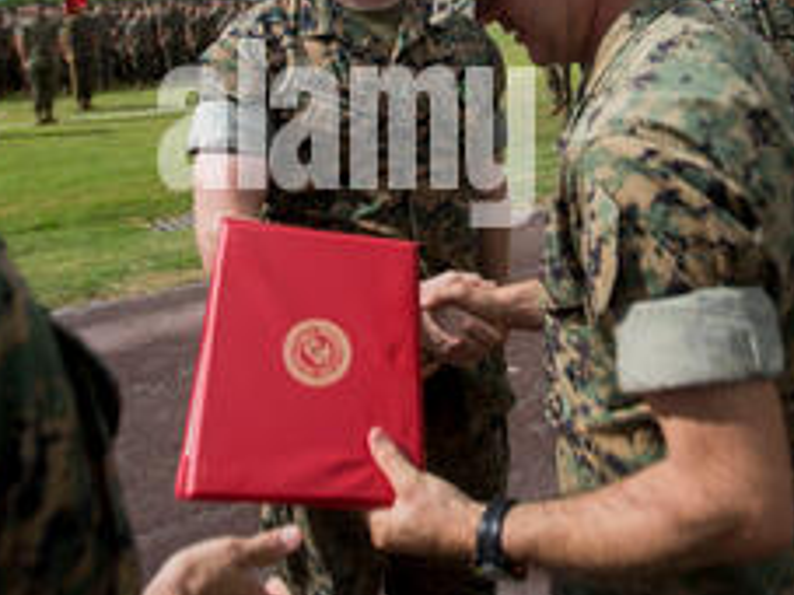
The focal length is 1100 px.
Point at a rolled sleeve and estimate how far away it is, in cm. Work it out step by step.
Position in the image: (701, 341)
Edges: (620, 351), (778, 327)
Size in pixels = sqrt((778 - 620)**2 + (351 - 327)**2) = 160 px
Real size ~ 14.3 cm
Depth = focal length * real size / size in pixels = 1100 * 14.3 / 160 = 98.3 cm
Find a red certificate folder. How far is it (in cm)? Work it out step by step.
Position in the image: (302, 369)
Edges: (271, 502), (337, 232)
Size in pixels = sqrt((337 - 271)**2 + (502 - 232)**2) = 278 px
Real size ~ 32.4 cm
Depth = focal length * real size / size in pixels = 1100 * 32.4 / 278 = 128.2 cm
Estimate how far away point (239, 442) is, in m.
1.227
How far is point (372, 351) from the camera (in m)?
1.316
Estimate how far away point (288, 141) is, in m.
1.809
